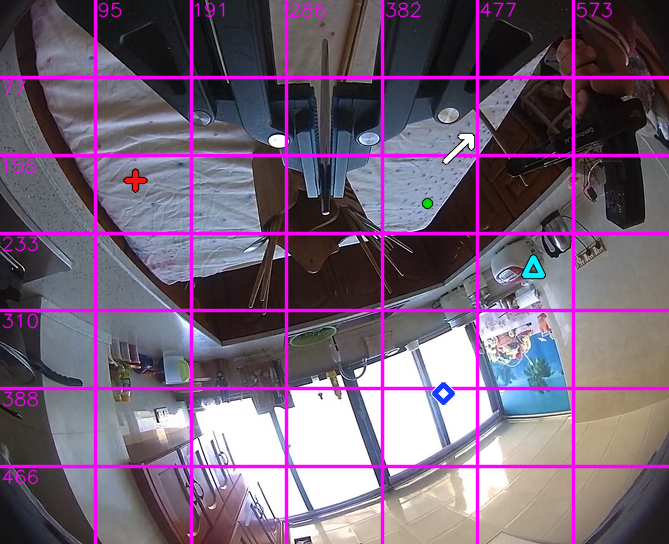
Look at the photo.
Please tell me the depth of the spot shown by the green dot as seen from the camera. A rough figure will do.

26 inches

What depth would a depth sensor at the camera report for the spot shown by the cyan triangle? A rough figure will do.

44 inches

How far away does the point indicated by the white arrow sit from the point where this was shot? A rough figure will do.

18 inches

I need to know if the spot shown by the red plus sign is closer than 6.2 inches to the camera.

No

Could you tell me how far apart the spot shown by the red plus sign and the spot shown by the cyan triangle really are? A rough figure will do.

65 inches

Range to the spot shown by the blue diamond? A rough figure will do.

77 inches

